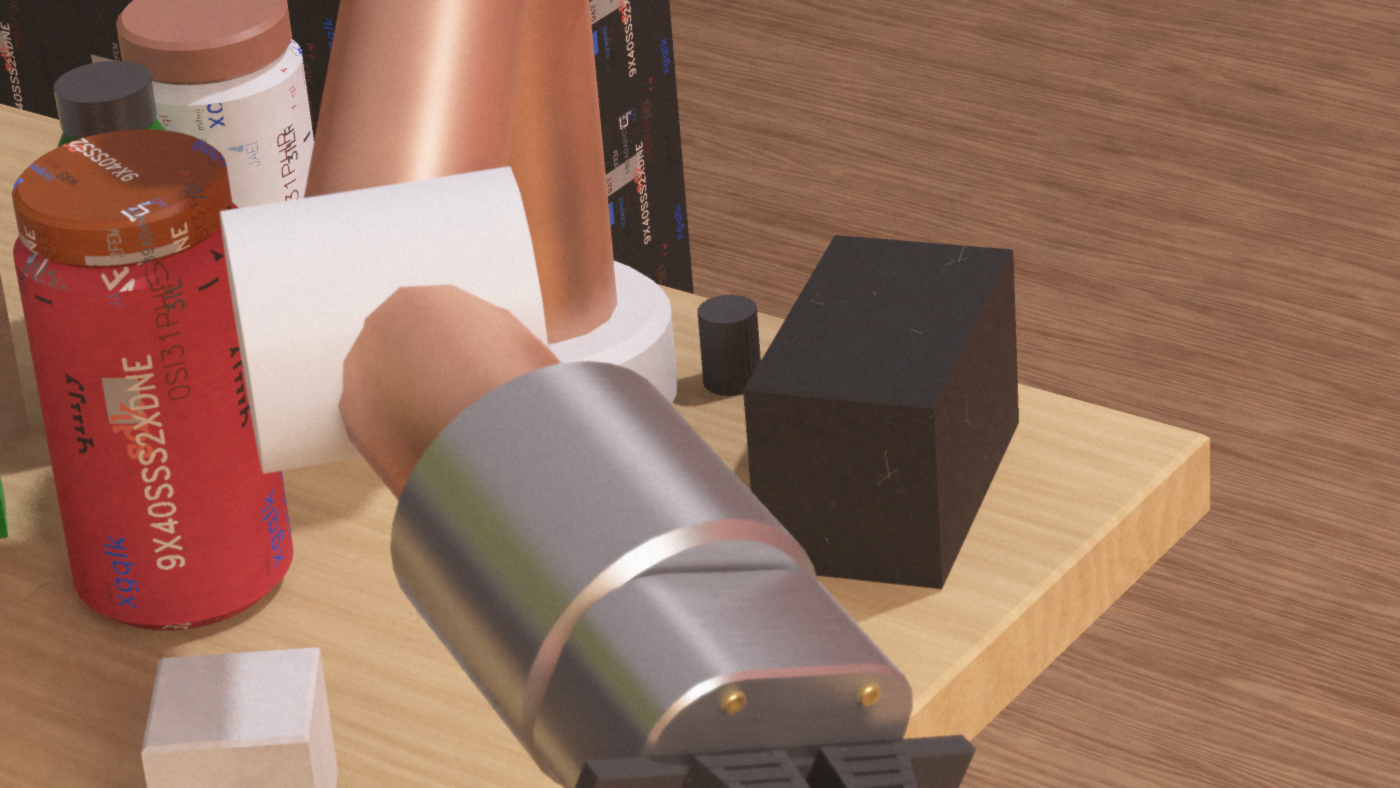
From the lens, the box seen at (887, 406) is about 41.9 in away.
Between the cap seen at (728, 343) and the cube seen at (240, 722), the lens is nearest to the cube.
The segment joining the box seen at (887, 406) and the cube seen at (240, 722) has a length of 8.2 in.
